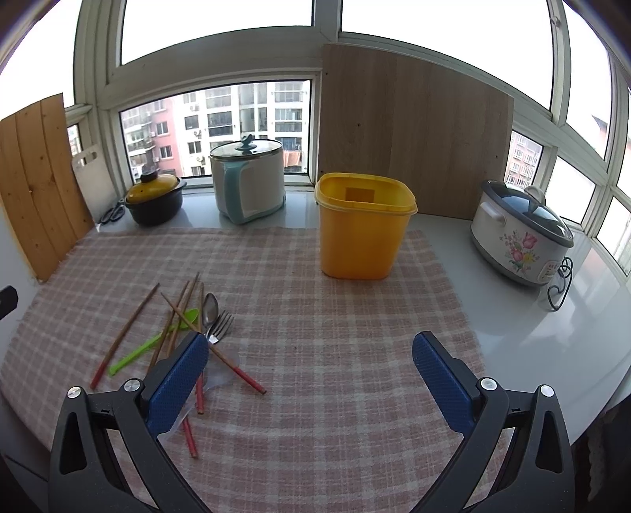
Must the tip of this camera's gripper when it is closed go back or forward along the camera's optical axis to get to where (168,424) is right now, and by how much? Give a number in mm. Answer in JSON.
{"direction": "back", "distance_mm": 65}

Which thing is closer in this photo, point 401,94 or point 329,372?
point 329,372

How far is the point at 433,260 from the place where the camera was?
43.3 centimetres

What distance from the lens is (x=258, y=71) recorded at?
0.451m

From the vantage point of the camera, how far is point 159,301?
0.338 meters

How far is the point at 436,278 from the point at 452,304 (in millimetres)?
62

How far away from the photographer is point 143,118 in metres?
0.535

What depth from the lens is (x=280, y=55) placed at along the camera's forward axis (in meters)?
0.415

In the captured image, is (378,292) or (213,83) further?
(213,83)

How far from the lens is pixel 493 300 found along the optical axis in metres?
0.359

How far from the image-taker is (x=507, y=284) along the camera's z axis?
0.391m

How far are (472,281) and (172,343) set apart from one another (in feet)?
1.715

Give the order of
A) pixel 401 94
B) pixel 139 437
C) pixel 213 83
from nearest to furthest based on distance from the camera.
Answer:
pixel 139 437 → pixel 401 94 → pixel 213 83

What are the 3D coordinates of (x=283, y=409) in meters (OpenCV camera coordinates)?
(-0.031, 0.163, 0.234)

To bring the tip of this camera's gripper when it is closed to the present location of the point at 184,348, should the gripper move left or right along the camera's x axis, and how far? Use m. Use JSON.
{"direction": "left", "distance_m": 0.055}

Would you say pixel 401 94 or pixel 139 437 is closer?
pixel 139 437

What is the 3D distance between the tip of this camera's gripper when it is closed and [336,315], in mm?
217

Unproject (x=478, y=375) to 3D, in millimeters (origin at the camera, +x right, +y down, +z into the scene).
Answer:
(229, 154, 247)

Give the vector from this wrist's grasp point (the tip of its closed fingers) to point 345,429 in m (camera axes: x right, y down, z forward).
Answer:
(0.036, 0.144, 0.087)

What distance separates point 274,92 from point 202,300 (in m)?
0.554

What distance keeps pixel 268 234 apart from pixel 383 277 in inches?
9.43

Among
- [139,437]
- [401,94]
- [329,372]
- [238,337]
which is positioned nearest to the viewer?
[139,437]

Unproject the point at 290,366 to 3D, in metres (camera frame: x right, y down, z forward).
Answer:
(-0.026, 0.126, 0.276)

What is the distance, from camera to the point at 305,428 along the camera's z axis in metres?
0.217

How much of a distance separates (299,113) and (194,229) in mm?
411

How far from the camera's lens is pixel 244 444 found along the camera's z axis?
19.6 centimetres

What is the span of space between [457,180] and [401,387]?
54.9 centimetres
